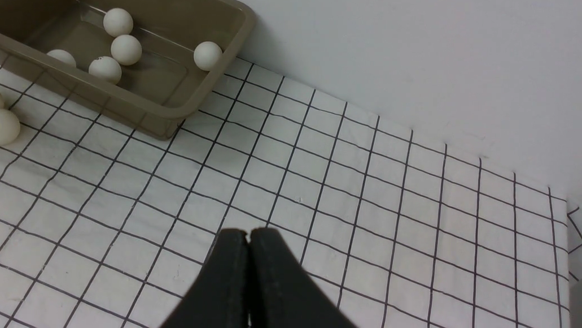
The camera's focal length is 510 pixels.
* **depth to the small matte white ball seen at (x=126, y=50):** 26.1 inches
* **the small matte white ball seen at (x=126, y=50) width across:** 1.5 inches
